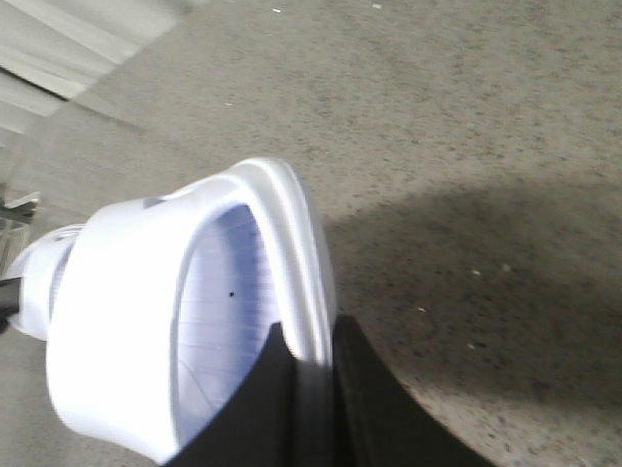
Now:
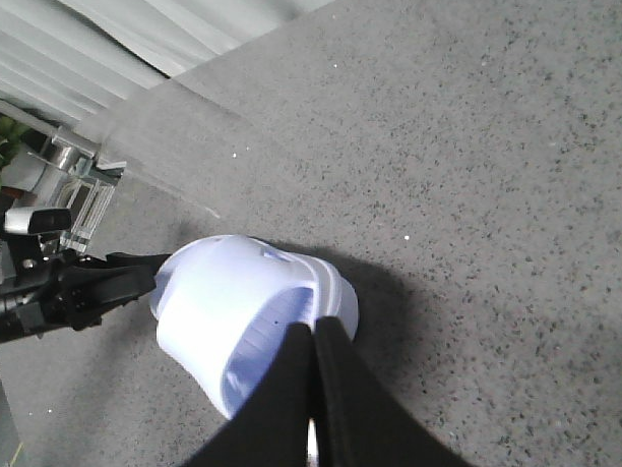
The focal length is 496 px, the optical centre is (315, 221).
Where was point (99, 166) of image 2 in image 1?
[7, 205]
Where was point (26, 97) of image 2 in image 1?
out of view
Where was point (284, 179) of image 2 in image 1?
[212, 155]
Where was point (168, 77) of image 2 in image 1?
[66, 100]
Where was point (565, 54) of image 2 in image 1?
out of view
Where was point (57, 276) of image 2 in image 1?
moved
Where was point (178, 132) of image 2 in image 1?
[90, 147]
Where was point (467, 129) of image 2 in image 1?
[373, 63]
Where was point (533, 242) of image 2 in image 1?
[447, 136]
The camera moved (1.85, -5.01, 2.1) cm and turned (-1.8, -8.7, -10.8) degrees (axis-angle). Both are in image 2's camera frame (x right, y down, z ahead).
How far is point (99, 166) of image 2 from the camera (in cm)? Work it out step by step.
In image 1: (7, 205)
Lens distortion: small
Corrected for the turn = (7, 205) rotated by (1.8, 8.7, 10.8) degrees = (111, 145)
Disparity in y = 145 − 166 = -21 px
Pixels from centre = 145 − 221 = -76 px
Depth = (focal length × move down − pixels from centre × move ahead) / disparity = (496 × (-5.01) − (-76) × 2.1) / (-21) = (-2484.96 − (-159.6)) / (-21) = -2325.36 / (-21) = 110.7 cm
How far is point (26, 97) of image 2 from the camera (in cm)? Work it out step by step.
In image 1: out of view, so can't triangulate
Estimated depth ≈ 153.2 cm
